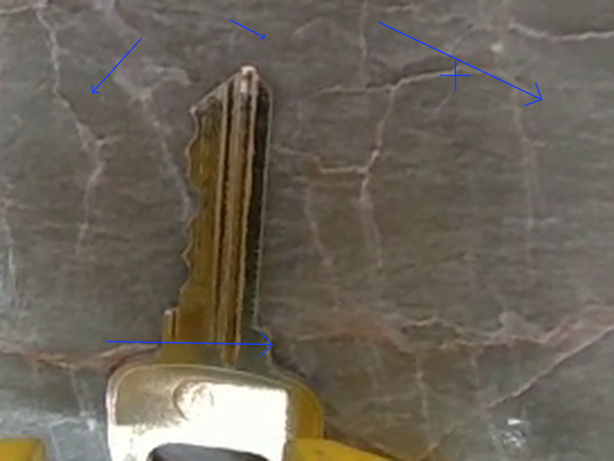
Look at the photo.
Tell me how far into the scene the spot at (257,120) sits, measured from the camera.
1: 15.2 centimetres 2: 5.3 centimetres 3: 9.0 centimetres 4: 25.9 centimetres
3: 9.0 centimetres
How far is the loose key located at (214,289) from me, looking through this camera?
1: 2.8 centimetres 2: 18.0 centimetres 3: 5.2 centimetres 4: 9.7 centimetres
4: 9.7 centimetres
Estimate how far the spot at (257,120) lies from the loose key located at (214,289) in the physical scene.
2.0 centimetres
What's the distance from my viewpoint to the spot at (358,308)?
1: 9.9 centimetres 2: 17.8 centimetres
1: 9.9 centimetres
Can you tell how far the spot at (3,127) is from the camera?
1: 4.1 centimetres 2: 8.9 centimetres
2: 8.9 centimetres
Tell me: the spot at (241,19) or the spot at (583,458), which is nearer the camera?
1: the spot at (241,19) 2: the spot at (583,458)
1: the spot at (241,19)
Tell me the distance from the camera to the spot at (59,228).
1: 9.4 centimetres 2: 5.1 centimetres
1: 9.4 centimetres
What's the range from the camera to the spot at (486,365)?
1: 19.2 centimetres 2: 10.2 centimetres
2: 10.2 centimetres
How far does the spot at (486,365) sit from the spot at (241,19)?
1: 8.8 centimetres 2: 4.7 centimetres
2: 4.7 centimetres
